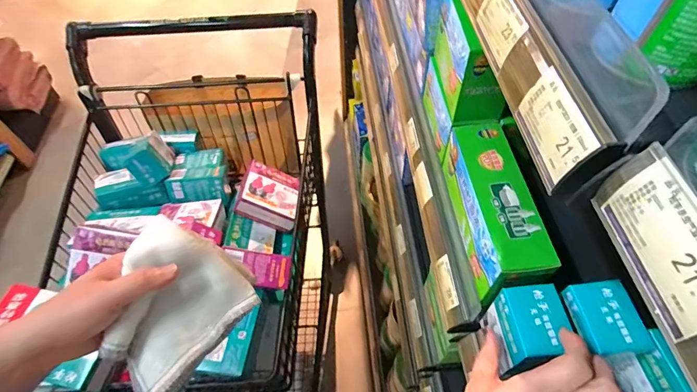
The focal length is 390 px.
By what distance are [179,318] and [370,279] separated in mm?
1143

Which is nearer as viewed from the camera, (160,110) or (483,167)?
(483,167)

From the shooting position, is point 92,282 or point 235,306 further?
point 235,306

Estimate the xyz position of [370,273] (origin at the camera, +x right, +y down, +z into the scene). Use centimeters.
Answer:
(8.4, 29.3, 147.2)

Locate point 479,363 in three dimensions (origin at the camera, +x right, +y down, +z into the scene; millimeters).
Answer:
(113, 144, 335)

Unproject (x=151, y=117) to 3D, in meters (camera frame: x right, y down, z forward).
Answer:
(-0.426, -0.170, 0.843)

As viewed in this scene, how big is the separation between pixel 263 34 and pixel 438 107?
7.280ft

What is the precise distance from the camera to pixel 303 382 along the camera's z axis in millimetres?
1153

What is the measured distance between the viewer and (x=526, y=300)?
0.346 meters

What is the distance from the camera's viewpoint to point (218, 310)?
1.177 feet

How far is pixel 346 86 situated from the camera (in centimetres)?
194.1

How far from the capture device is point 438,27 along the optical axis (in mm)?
512

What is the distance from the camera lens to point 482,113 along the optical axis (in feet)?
1.568

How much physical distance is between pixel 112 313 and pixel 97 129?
0.642 meters

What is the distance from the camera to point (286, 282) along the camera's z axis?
569 mm

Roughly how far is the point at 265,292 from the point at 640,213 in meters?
0.560

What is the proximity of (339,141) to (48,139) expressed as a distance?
1753mm

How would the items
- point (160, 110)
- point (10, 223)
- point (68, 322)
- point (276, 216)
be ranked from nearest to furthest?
point (68, 322)
point (276, 216)
point (160, 110)
point (10, 223)

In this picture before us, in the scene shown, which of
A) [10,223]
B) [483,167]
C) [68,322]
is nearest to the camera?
[68,322]

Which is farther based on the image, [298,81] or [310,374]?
[310,374]

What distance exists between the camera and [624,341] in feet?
1.067

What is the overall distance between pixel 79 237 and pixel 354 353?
3.664 feet

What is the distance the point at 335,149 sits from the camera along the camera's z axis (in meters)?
2.042
